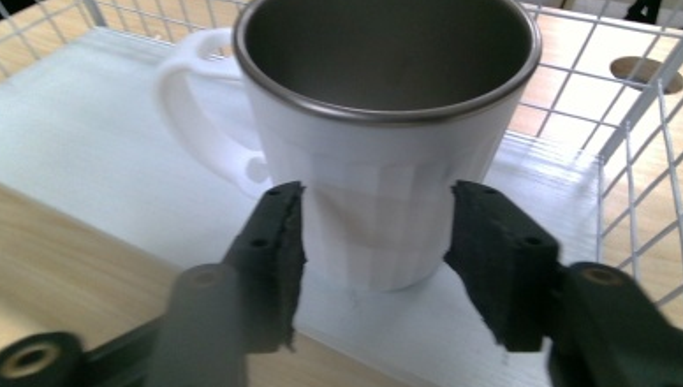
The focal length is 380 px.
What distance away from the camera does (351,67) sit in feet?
0.48

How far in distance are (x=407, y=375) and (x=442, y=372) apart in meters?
0.01

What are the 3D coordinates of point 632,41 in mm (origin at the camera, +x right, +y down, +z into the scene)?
(245, -128, 315)

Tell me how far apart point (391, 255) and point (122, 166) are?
17.2 centimetres

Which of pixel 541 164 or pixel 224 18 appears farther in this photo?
pixel 224 18

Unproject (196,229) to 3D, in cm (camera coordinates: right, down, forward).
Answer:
(-7.1, 1.8, 18.9)

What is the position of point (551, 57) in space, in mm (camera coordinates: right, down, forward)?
(168, -109, 301)

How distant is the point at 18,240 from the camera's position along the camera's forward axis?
206 millimetres

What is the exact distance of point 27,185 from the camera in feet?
0.69

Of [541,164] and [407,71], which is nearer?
[407,71]

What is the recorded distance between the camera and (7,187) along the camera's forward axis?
0.21 m

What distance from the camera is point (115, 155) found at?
0.22 metres

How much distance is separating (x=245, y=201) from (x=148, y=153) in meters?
0.07

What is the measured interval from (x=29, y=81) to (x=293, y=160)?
0.961 ft

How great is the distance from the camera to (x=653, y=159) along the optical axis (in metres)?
0.23

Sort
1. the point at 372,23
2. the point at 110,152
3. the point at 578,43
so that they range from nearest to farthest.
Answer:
the point at 372,23, the point at 110,152, the point at 578,43

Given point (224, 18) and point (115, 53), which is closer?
point (115, 53)

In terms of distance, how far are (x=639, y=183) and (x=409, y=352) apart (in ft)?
0.58

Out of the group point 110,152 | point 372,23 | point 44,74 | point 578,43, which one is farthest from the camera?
point 578,43

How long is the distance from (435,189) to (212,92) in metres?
0.21

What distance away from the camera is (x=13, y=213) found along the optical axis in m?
0.22

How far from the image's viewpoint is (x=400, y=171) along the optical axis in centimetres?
8.8

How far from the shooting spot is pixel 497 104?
8.4 cm
